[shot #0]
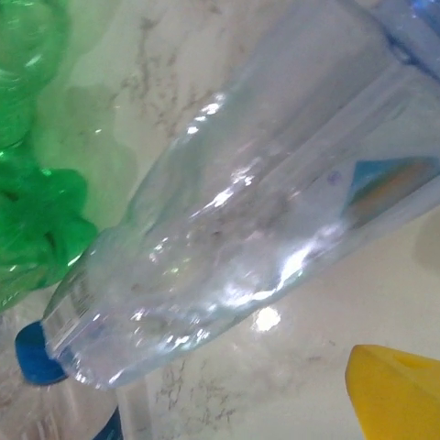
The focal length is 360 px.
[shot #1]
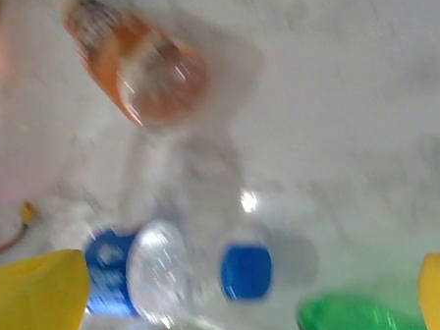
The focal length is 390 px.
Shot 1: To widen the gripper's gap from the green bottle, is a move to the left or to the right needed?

left

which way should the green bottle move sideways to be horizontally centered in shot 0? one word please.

right

